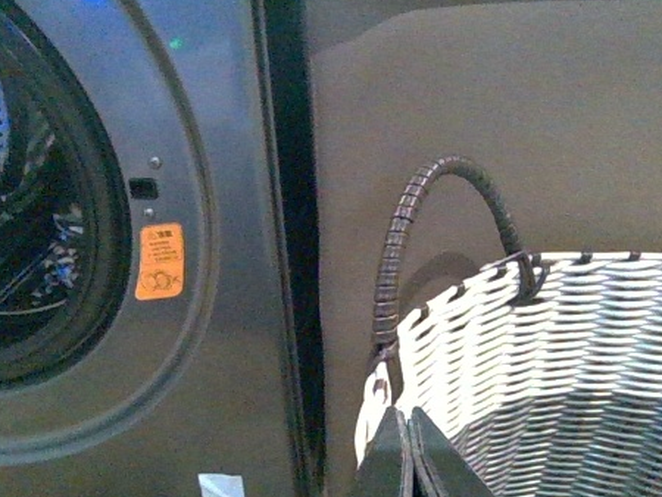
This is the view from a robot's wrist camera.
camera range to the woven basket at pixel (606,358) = 16.2 in
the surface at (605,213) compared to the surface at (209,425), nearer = The surface at (605,213)
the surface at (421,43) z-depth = 14.5 in
